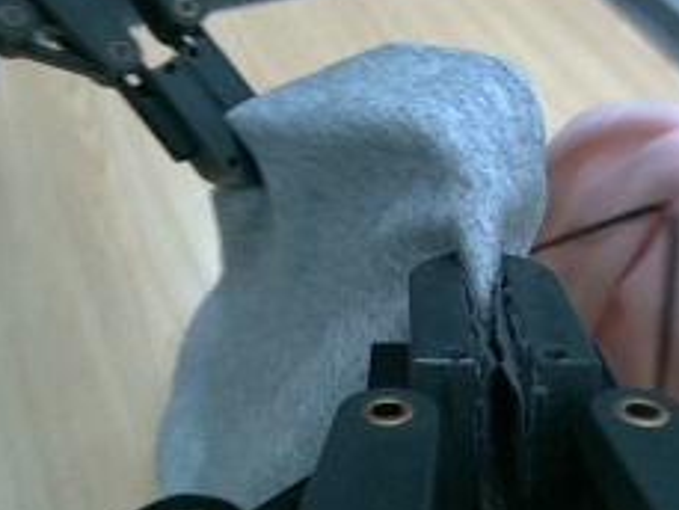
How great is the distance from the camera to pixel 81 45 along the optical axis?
0.16m

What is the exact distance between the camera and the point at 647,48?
0.55 metres

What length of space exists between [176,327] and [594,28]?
44.7 cm

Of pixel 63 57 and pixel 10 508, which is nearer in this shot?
pixel 63 57

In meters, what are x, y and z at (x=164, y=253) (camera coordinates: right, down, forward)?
(-0.103, -0.001, 0.404)

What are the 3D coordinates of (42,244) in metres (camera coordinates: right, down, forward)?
(-0.173, -0.006, 0.406)

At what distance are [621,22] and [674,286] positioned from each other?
451 mm

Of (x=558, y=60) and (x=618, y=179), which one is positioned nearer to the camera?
(x=618, y=179)

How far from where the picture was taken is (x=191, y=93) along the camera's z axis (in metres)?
0.17

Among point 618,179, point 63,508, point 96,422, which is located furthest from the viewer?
point 96,422

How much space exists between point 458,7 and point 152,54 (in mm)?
263

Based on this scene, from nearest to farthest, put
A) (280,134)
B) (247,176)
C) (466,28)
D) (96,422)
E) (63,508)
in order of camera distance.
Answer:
(280,134)
(247,176)
(63,508)
(96,422)
(466,28)

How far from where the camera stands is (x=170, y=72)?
175 mm

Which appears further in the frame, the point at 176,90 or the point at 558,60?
the point at 558,60

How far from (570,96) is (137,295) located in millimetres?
358

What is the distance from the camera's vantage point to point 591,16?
22.62 inches

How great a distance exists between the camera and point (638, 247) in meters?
0.22

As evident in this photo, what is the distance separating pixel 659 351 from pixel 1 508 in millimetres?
300

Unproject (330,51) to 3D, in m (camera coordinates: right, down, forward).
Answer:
(-0.006, -0.163, 0.526)

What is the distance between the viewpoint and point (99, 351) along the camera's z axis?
0.36m

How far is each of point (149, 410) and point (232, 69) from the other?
0.22 meters

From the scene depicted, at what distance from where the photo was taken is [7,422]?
342 millimetres

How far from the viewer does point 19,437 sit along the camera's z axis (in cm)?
33.7
